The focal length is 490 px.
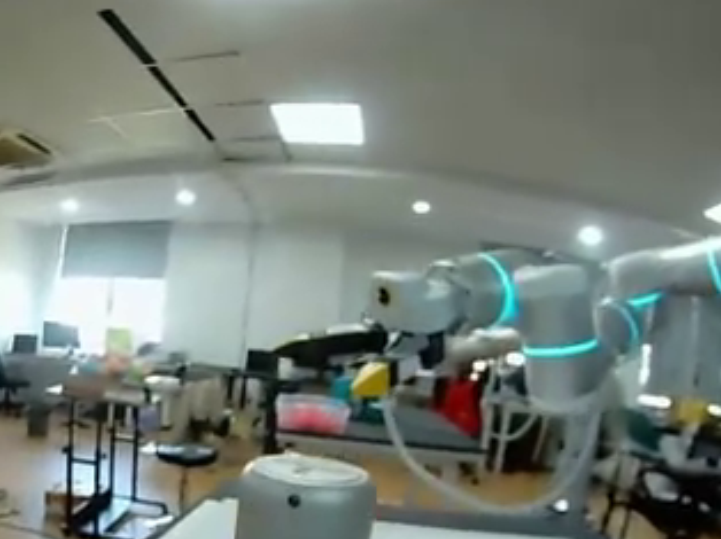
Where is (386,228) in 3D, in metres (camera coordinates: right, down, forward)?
(0.284, -0.440, 5.141)

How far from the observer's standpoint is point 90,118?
10.142 feet

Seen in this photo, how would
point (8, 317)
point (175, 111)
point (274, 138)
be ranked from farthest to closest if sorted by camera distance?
point (8, 317)
point (274, 138)
point (175, 111)

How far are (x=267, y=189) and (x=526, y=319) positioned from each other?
4057mm

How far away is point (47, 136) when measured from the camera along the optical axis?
10.716 feet

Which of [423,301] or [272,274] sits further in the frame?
[272,274]

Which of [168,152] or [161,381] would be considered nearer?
[161,381]

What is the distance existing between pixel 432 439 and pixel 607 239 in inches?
154.15

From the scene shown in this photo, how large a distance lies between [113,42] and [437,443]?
257.0cm

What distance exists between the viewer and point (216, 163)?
4015 mm

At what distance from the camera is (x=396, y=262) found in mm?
5046

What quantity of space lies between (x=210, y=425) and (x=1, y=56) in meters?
3.155

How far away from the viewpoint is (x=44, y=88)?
8.487ft

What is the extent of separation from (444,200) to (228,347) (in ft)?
8.467

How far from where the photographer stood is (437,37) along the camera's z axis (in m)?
2.353

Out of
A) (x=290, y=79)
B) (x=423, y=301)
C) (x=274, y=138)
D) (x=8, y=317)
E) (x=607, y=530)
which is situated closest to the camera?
(x=423, y=301)

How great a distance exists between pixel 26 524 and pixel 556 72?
372.9 centimetres

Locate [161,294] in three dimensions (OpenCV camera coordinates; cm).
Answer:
(-210.9, 22.0, 491.5)

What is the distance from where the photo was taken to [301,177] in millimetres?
4175

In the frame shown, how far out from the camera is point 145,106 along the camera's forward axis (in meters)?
3.064

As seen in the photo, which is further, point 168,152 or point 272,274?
point 272,274

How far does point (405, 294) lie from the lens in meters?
0.546

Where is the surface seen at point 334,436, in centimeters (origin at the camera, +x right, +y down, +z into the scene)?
(-7.7, 52.8, 147.4)
